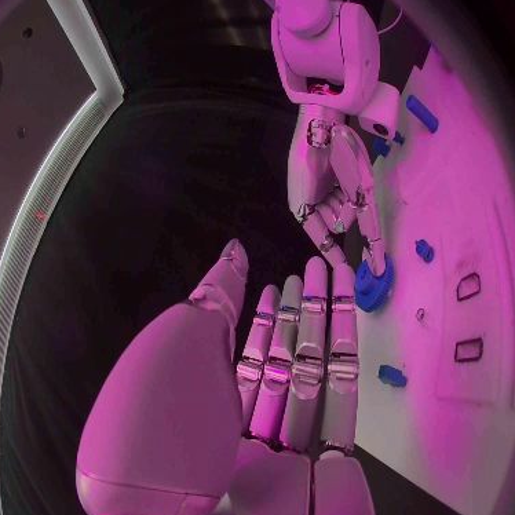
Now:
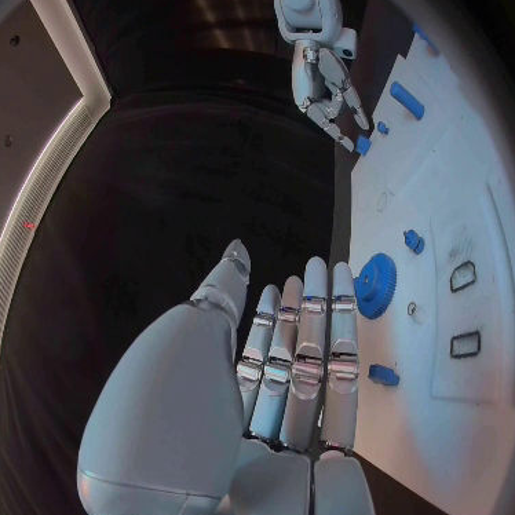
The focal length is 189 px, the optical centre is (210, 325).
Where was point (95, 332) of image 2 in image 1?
[103, 324]
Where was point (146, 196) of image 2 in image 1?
[157, 190]
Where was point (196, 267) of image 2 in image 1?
[206, 263]
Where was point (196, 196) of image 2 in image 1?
[207, 192]
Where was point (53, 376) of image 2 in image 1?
[59, 366]
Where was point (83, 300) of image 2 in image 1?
[92, 292]
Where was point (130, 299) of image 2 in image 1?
[139, 292]
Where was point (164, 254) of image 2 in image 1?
[174, 248]
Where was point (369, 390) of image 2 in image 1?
[376, 389]
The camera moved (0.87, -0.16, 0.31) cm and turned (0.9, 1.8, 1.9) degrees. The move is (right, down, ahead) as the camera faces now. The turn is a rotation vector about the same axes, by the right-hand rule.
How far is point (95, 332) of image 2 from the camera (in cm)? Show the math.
Same point in image 1: (103, 324)
Lens distortion: too large to triangulate
Estimated depth ~ 65.0 cm
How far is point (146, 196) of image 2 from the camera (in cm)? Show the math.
Same point in image 1: (157, 190)
Lens distortion: too large to triangulate
Estimated depth ~ 71.5 cm
